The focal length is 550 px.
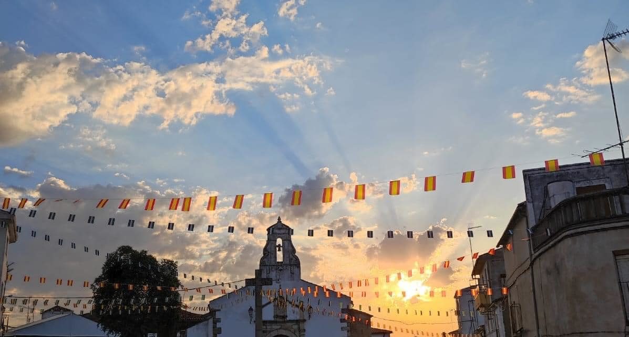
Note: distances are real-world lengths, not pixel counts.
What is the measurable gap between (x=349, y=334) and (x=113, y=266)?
1979 centimetres

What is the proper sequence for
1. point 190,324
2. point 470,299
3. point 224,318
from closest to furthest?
point 224,318 → point 190,324 → point 470,299

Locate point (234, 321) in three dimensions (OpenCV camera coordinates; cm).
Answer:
(-603, 1149, 4125)

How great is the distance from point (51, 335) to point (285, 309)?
2278 centimetres

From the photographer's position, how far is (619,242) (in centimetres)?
1562

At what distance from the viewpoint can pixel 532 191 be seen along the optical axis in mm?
22016

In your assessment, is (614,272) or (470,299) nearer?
(614,272)

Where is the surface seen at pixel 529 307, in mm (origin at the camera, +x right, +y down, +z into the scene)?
(8461, 5472, 21656)

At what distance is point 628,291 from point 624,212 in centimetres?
220

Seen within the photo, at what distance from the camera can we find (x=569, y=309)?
648 inches

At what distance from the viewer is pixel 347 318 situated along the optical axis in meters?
42.2

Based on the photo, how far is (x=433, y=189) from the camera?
20.6 meters

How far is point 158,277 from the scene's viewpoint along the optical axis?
1773 inches

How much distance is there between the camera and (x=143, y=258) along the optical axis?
45.4m

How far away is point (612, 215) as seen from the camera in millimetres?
15828

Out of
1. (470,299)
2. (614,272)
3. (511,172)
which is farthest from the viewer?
(470,299)

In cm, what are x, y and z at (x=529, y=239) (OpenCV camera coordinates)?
(806, 266, 2058)

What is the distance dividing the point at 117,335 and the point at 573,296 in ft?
127

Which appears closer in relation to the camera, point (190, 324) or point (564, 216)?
point (564, 216)

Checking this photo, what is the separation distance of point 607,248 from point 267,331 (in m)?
29.9

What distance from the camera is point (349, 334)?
41469mm

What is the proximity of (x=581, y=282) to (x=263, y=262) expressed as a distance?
29.9 m

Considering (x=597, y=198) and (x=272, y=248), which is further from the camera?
(x=272, y=248)
